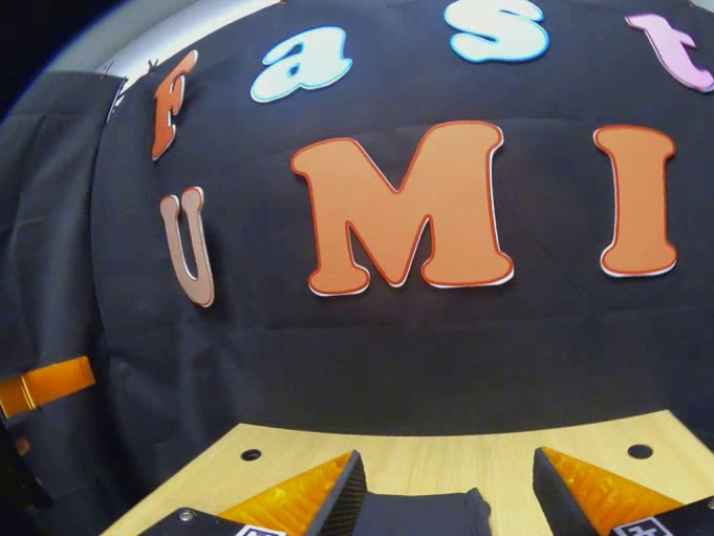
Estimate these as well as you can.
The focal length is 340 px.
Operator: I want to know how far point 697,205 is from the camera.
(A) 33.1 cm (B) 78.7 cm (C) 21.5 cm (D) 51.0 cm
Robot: A
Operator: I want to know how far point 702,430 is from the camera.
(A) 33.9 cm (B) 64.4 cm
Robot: A
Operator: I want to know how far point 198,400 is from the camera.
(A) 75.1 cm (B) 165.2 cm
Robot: A
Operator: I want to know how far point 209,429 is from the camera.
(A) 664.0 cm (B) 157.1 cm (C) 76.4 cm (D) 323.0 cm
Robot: C
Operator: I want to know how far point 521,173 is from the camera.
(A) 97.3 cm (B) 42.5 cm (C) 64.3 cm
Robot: B
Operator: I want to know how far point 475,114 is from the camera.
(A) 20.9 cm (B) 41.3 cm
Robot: B
